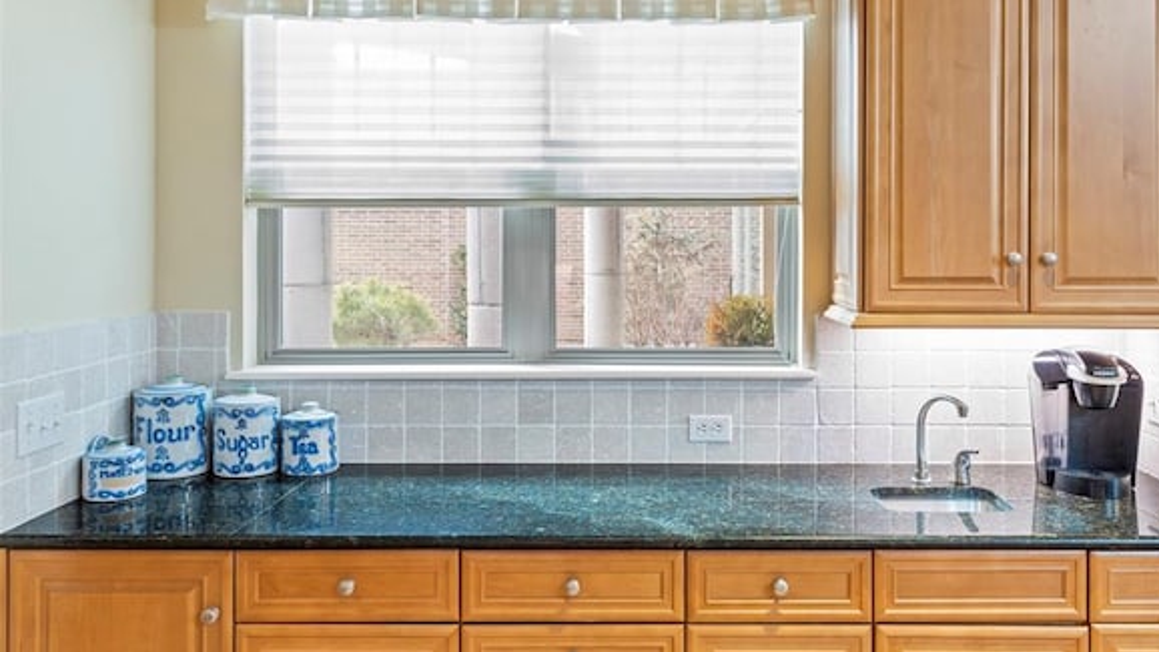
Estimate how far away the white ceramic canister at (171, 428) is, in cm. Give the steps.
Edge pixels: (173, 376), (172, 480)
Real size ≈ 26.7 cm
Size in pixels = √((173 - 172)² + (480 - 376)²) = 104 px
Focal length ≈ 990 px
Distance from the camera = focal length × real size / size in pixels = 990 × 26.7 / 104 = 254.2 cm
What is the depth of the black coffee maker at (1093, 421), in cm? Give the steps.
Edge pixels: (1086, 349), (1086, 495)
Real size ≈ 35.4 cm
Size in pixels = 495 - 349 = 146 px
Distance from the camera = focal length × real size / size in pixels = 990 × 35.4 / 146 = 240.0 cm
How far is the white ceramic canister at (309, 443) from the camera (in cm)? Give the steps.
Edge pixels: (308, 401), (308, 477)
Real size ≈ 19.9 cm
Size in pixels = 477 - 401 = 76 px
Distance from the camera = focal length × real size / size in pixels = 990 × 19.9 / 76 = 259.2 cm
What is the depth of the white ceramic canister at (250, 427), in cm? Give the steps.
Edge pixels: (248, 388), (248, 478)
Real size ≈ 23.4 cm
Size in pixels = 478 - 388 = 90 px
Distance from the camera = focal length × real size / size in pixels = 990 × 23.4 / 90 = 257.4 cm
